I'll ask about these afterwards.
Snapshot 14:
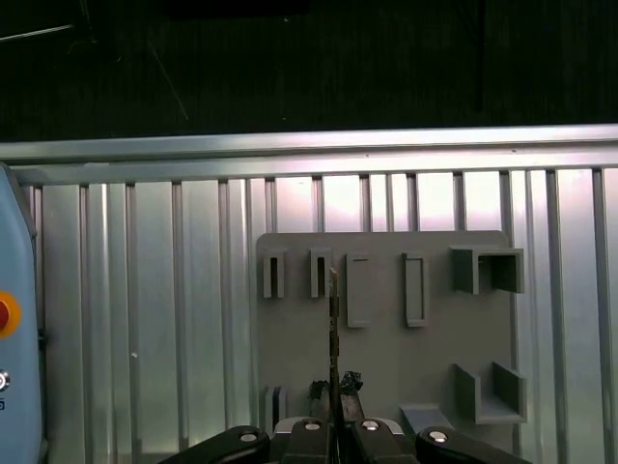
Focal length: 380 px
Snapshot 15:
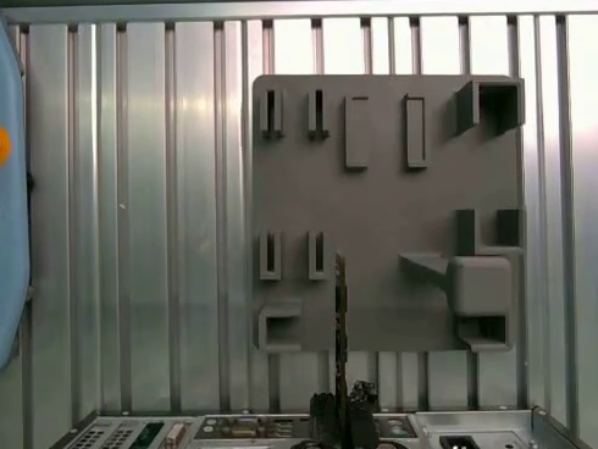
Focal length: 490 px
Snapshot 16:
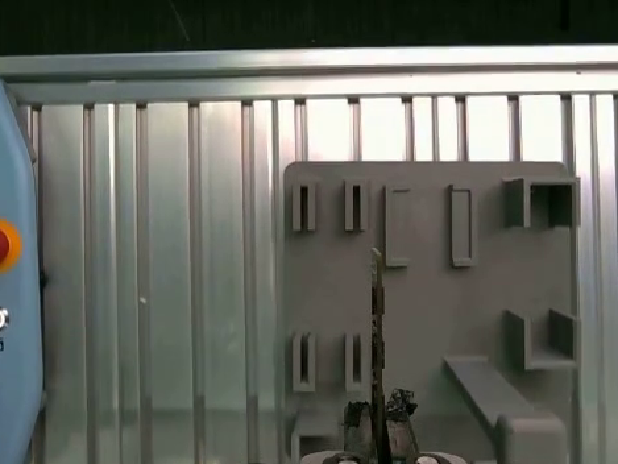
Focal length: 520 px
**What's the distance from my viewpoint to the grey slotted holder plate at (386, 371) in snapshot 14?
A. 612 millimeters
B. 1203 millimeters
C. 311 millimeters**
C

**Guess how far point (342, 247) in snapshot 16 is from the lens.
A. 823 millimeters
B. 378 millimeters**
B

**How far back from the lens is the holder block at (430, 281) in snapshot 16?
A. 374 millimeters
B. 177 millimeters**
A

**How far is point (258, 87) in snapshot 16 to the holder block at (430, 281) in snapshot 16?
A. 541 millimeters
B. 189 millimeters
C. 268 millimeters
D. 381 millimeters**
B

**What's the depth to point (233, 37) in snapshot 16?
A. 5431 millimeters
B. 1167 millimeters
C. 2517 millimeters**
B

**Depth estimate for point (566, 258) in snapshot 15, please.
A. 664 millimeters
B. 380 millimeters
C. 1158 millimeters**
B

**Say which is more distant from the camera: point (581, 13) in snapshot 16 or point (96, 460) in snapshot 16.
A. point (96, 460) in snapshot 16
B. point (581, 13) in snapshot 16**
B

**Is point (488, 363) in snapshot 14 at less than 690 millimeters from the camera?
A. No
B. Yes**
B

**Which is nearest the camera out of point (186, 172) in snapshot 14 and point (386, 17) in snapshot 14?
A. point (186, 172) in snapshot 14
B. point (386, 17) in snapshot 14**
A

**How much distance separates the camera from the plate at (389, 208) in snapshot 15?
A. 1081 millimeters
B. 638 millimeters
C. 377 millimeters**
C

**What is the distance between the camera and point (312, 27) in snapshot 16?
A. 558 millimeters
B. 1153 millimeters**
B

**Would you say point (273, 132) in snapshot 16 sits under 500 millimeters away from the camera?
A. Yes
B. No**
A

